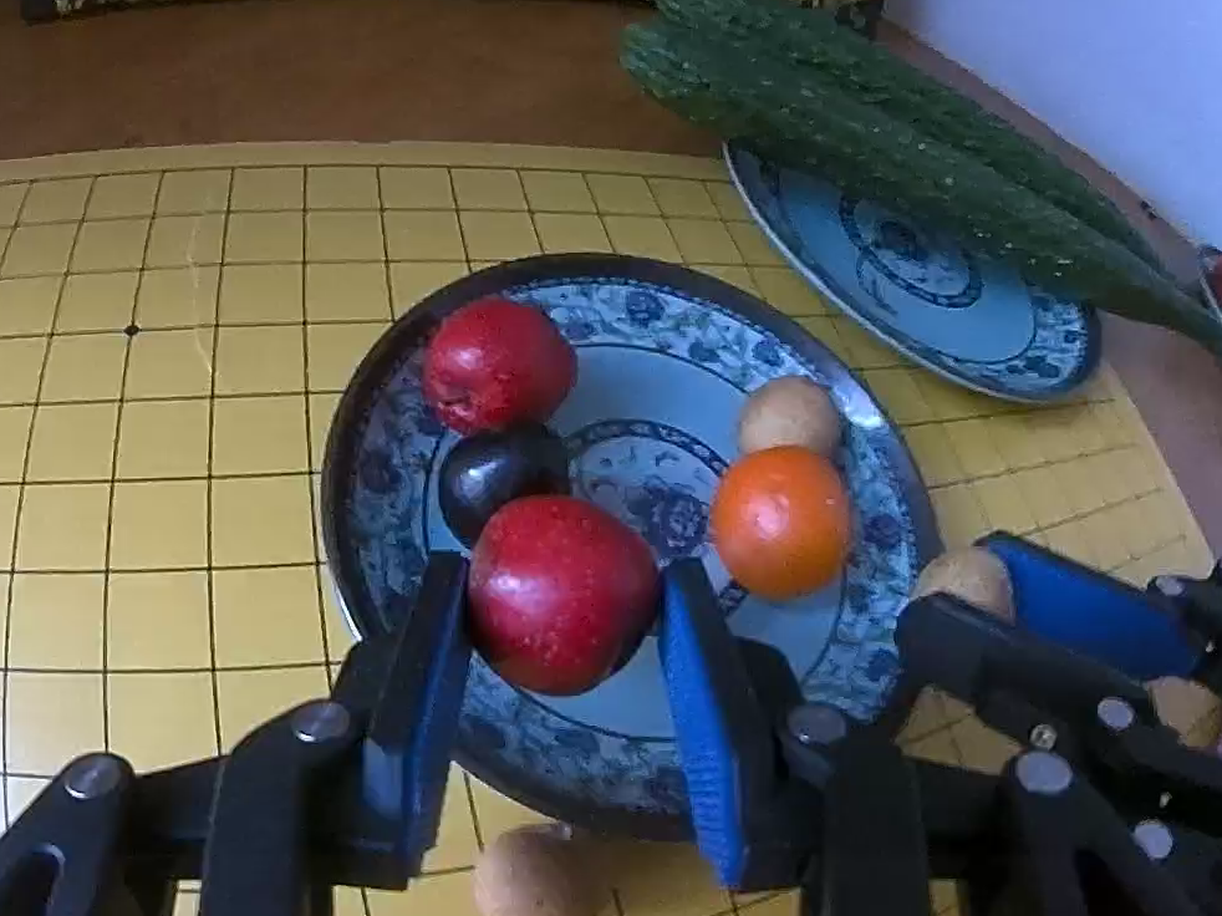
Can you measure the blue-patterned plate at pixel <960, 314> to the fruit plate at pixel <668, 347>?
Answer: approximately 13.0 centimetres
Hey, how wide's the red apple at pixel <565, 584>?
Answer: approximately 2.8 centimetres
Which sits in front relative to the camera, the blue-patterned plate at pixel <960, 314> or the orange at pixel <779, 522>?
Answer: the orange
How far does the orange at pixel <779, 522> sit from the red apple at pixel <565, 584>?
Answer: approximately 6.2 centimetres
Which is nearer in depth, the fruit plate at pixel <668, 347> or the red apple at pixel <565, 584>?
Answer: the red apple
